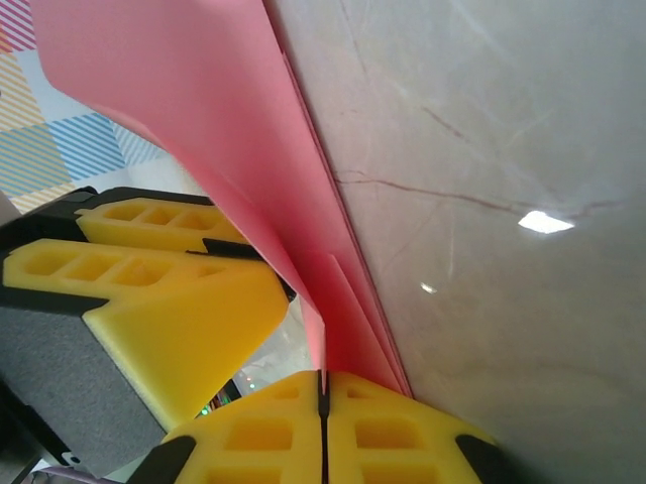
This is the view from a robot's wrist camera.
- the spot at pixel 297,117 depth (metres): 0.075
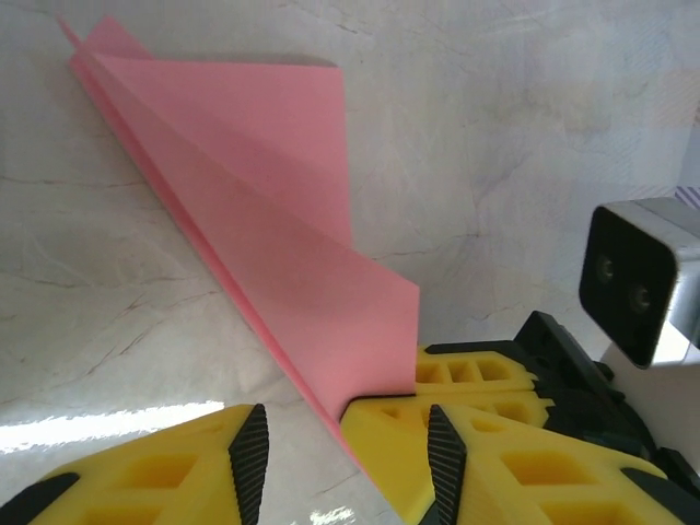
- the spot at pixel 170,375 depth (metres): 0.123
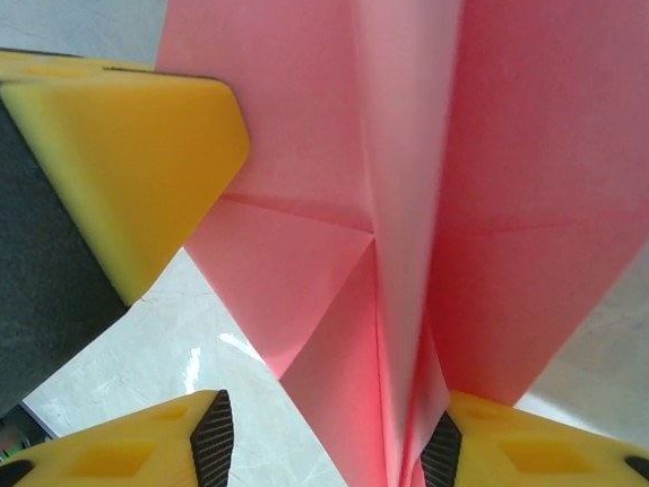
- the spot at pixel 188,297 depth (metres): 0.161
